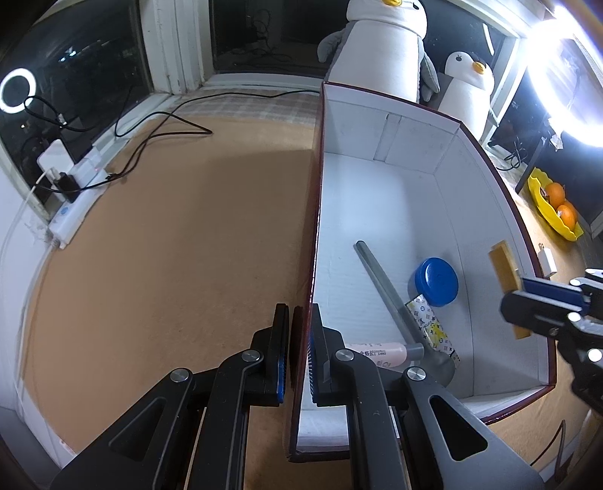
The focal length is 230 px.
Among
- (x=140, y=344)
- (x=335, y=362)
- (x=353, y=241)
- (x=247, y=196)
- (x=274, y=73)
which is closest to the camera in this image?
(x=335, y=362)

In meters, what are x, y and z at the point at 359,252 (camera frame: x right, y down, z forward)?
(0.059, 0.002, 0.217)

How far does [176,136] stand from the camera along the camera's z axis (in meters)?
0.307

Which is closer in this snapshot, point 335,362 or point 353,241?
point 335,362

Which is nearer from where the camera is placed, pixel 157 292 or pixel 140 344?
pixel 140 344

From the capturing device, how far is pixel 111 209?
228mm

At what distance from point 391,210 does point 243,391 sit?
0.241 metres

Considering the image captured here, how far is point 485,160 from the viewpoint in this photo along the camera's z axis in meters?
0.173

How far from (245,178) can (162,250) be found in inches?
4.91

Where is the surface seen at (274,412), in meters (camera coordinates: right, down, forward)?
(-0.017, 0.122, 0.145)

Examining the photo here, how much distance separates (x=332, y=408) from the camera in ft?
0.485

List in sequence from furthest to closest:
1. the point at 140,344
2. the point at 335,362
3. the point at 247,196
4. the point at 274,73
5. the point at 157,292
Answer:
the point at 274,73, the point at 247,196, the point at 157,292, the point at 140,344, the point at 335,362

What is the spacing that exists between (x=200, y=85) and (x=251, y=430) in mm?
638

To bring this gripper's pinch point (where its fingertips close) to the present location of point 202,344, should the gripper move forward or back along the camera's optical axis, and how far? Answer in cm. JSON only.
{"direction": "forward", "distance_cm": 3.6}

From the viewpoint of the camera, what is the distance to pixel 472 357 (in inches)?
6.51

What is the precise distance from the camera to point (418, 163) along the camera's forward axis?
0.283 metres

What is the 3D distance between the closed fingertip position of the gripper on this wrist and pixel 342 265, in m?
0.091

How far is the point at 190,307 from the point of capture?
0.593 ft

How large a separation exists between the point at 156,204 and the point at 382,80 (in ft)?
1.200

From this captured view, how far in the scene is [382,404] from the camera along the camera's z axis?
0.053m

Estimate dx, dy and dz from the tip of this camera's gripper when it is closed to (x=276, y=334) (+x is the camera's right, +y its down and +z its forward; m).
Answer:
(-0.009, -0.001, -0.040)

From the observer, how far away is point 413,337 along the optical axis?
0.176m

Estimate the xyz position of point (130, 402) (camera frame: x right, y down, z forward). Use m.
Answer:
(-0.144, 0.132, 0.129)

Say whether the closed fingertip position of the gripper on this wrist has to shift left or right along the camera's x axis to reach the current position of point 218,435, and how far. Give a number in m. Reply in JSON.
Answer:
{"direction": "left", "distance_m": 0.020}

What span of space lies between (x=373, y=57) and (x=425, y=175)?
0.203 m

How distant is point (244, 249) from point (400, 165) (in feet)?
0.805

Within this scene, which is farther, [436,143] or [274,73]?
[274,73]
